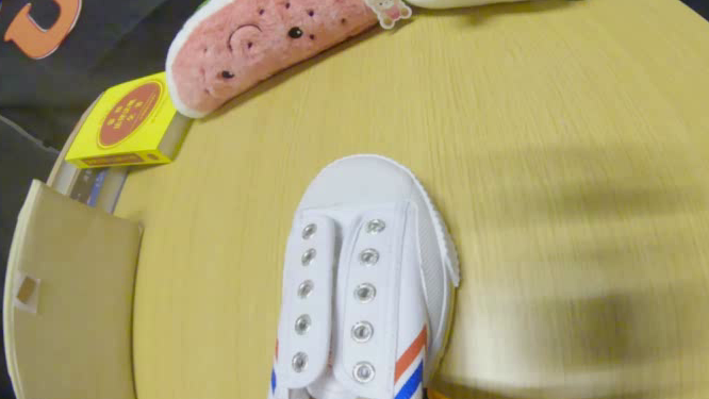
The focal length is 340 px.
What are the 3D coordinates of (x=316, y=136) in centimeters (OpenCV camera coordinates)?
(-3.3, -6.0, 28.1)

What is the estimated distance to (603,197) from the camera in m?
0.15

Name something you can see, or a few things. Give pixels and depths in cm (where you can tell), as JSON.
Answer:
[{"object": "brown cardboard panel", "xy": [76, 311]}, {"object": "white canvas shoe", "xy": [358, 279], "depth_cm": 14.8}, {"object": "watermelon-slice plush", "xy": [273, 29], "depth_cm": 29.9}, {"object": "wooden table", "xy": [603, 130], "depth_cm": 16.4}, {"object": "small yellow carton", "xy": [129, 125]}]

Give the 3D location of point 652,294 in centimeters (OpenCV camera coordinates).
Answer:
(13.6, 4.6, 10.8)

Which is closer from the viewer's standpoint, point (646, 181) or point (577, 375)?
point (577, 375)

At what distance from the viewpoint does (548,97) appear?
194 mm

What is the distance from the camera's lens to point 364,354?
126 millimetres

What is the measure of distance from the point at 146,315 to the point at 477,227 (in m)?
0.34

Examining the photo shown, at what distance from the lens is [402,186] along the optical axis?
0.17 meters

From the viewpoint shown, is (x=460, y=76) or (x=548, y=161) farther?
(x=460, y=76)

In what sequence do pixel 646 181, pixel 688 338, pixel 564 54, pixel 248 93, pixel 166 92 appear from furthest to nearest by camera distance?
pixel 166 92 > pixel 248 93 > pixel 564 54 > pixel 646 181 > pixel 688 338

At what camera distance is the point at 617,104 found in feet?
0.55

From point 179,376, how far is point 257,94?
1.117 ft

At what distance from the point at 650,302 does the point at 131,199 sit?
0.59m

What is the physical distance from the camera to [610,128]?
16.2cm

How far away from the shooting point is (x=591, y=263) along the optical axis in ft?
0.43

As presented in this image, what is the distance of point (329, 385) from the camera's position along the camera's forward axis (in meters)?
0.12

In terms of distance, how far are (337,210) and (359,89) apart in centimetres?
15.8
